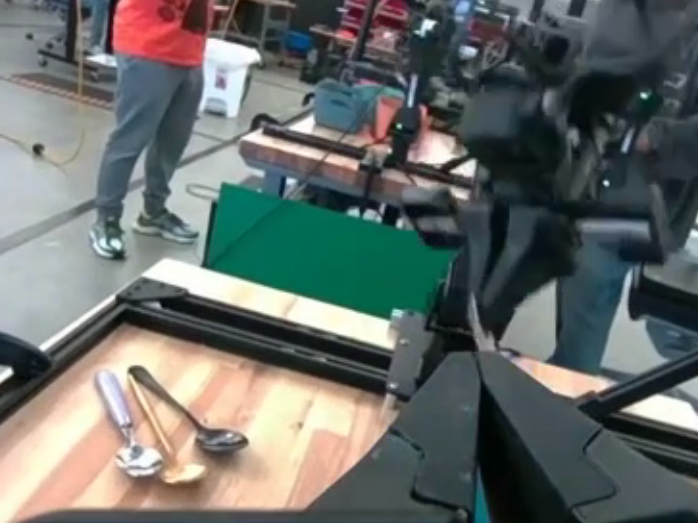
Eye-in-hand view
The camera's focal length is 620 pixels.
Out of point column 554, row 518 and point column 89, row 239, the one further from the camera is point column 89, row 239.
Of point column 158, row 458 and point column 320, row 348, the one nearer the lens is point column 158, row 458.
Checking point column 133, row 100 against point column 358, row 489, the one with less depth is point column 358, row 489.
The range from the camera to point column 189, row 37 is 263.9 cm.
